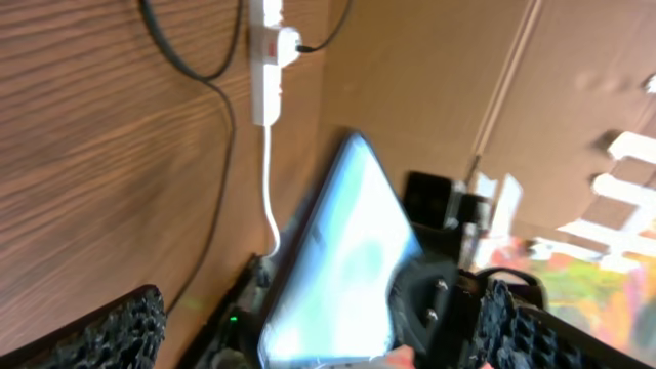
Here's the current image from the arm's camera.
Input: how far till the fingertips are even with the phone at pixel (x=359, y=196)
Roughly is fine.
Output: 3 cm
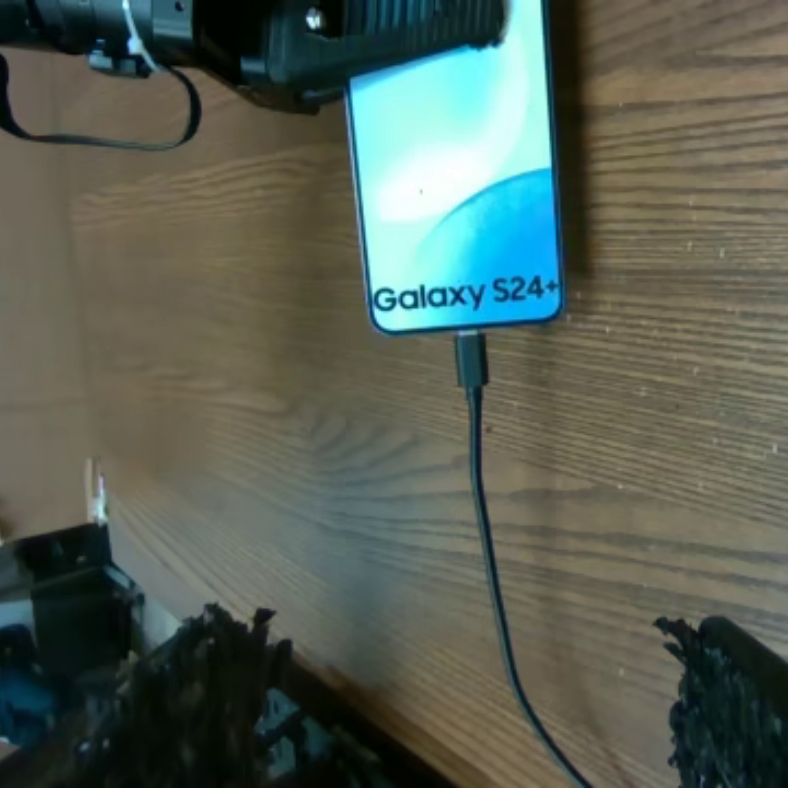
Input: how far till the fingertips are even with the phone at pixel (x=454, y=152)
Roughly is fine.
Output: 20 cm
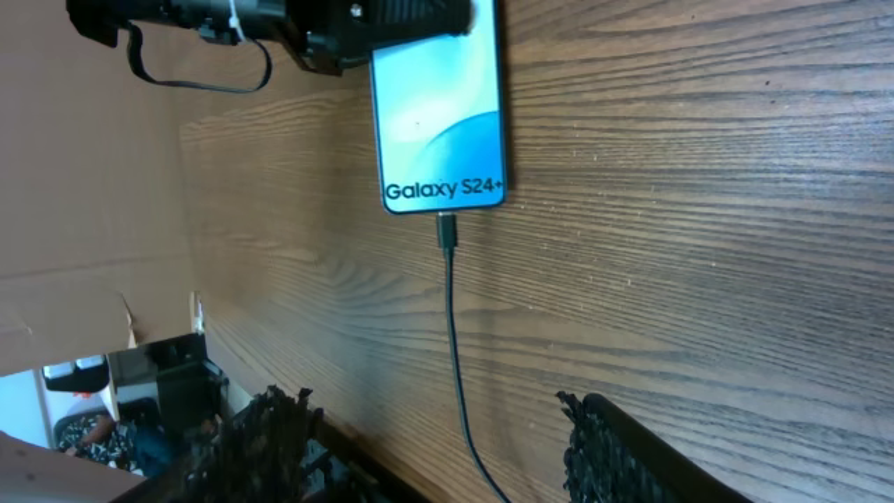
Input: how far till the fingertips are even with the phone at pixel (x=436, y=74)
Roughly is fine.
Output: 21 cm
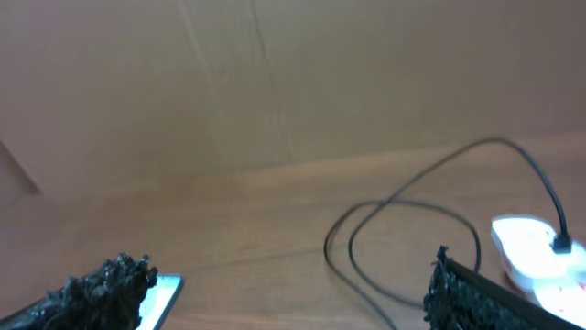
Input: how far till the fingertips are even with the phone at pixel (x=161, y=293)
Roughly is fine.
Output: 25 cm
